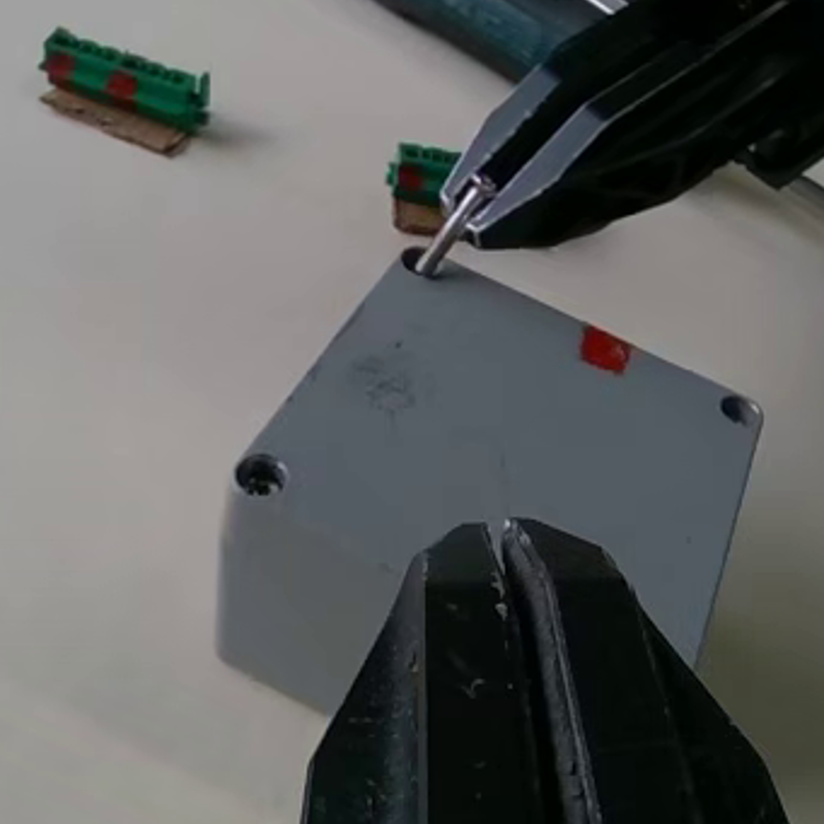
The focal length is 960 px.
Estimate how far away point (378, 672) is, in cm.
7.3
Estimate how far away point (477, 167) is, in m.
0.177
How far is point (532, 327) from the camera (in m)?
0.170
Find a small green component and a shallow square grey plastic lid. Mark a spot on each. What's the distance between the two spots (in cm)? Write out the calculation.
Small green component: pixel (90, 68), depth ~ 27.1 cm
Shallow square grey plastic lid: pixel (460, 402), depth ~ 15.9 cm
Difference in the image plane ~ 14.6 cm
Depth difference = 27.1 - 15.9 = 11.2 cm
Total distance = sqrt(difference in the image plane**2 + depth difference**2) = sqrt(14.6**2 + 11.2**2) = 18.4 cm
